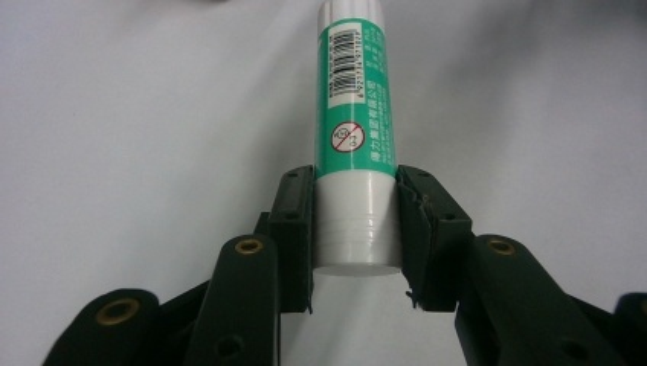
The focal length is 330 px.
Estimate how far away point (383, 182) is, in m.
0.08
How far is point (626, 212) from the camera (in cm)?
17.5
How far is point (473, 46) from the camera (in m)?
0.21
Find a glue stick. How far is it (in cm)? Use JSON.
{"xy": [356, 194], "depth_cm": 7.8}
